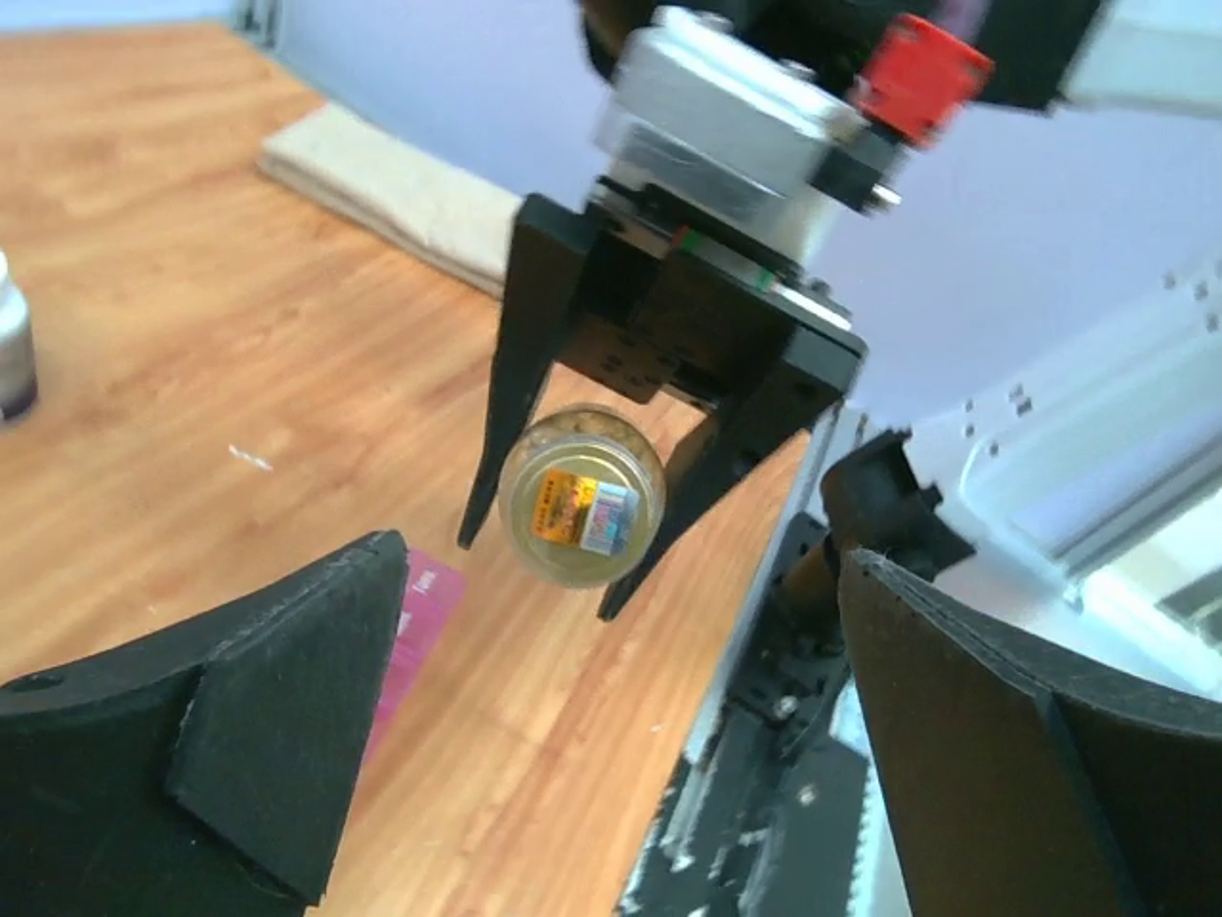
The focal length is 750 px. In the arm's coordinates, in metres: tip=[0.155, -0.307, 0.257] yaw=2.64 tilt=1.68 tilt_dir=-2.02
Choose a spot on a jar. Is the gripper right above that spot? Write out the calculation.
Jar: pixel (583, 478)
Where the gripper would land: (353, 905)
Gap right in the image ≈ -0.002 m
Gap up in the image ≈ 0.041 m
Image right, in the arm's axes = (cos(yaw), sin(yaw)) = (cos(2.64), sin(2.64)) = (-0.877, 0.481)
Image up, in the arm's axes = (-sin(yaw), cos(yaw)) = (-0.481, -0.877)
Move = gap right · image right + gap up · image up = -0.002 · (-0.877, 0.481) + 0.041 · (-0.481, -0.877) = (-0.018, -0.037) m
Goal = tip + move = (0.155, -0.307) + (-0.018, -0.037) = (0.137, -0.344) m
Length of the move = √((-0.018)² + (-0.037)²) = 0.041 m
Lined up (within 0.02 m)? 0.041 ≥ 0.02, so no
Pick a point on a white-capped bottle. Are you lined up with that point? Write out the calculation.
White-capped bottle: pixel (20, 381)
Where the gripper would land: (353, 905)
Gap right in the image ≈ -0.222 m
Gap up in the image ≈ 0.185 m
Image right, in the arm's axes = (cos(yaw), sin(yaw)) = (cos(2.64), sin(2.64)) = (-0.877, 0.481)
Image up, in the arm's axes = (-sin(yaw), cos(yaw)) = (-0.481, -0.877)
Move = gap right · image right + gap up · image up = -0.222 · (-0.877, 0.481) + 0.185 · (-0.481, -0.877) = (0.106, -0.269) m
Goal = tip + move = (0.155, -0.307) + (0.106, -0.269) = (0.261, -0.576) m
Length of the move = √(0.106² + (-0.269)²) = 0.289 m
Lined up (within 0.02 m)? 0.289 ≥ 0.02, so no
